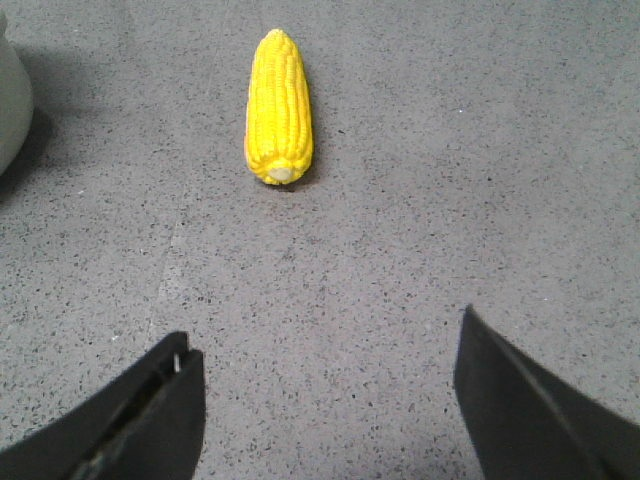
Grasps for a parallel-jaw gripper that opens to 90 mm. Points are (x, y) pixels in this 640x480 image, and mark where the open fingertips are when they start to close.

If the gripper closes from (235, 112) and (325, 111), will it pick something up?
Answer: Yes

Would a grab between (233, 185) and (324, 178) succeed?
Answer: No

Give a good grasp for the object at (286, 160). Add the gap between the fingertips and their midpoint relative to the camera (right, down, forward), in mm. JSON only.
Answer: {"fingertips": [[240, 110], [320, 108]], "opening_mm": 68, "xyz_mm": [-31, -101, 420]}

